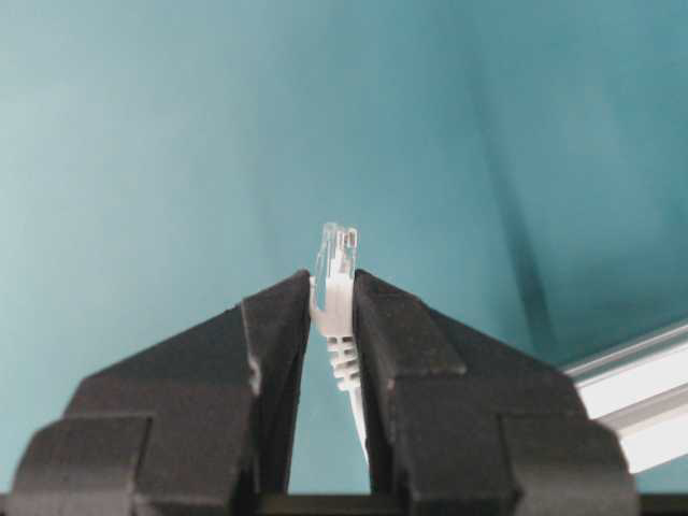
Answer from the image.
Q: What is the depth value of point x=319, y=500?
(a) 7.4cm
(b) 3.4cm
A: (a) 7.4cm
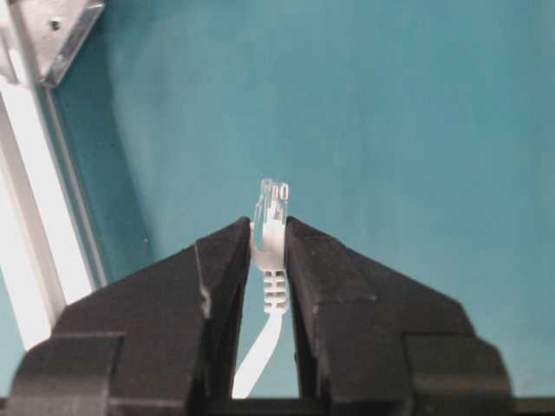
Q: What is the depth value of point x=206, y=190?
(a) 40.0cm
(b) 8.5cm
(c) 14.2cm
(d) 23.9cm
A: (d) 23.9cm
